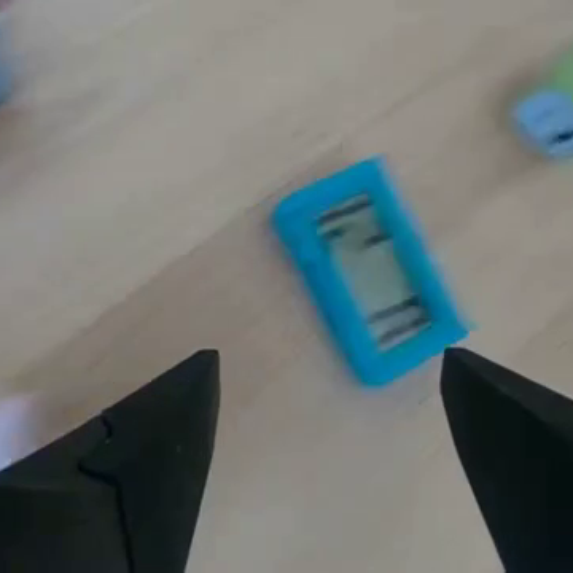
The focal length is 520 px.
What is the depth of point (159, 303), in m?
0.154
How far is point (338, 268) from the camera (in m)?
0.154
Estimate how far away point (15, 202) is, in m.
0.149
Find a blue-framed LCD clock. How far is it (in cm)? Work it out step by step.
Location: (343, 222)
Edge pixels: (322, 180), (413, 366)
Apparent size = sqrt((413 - 322)^2 + (366 - 180)^2) = 207 px
Real size ≈ 6.2 cm
Depth = focal length * real size / apparent size = 520 * 6.2 / 207 = 15.6 cm
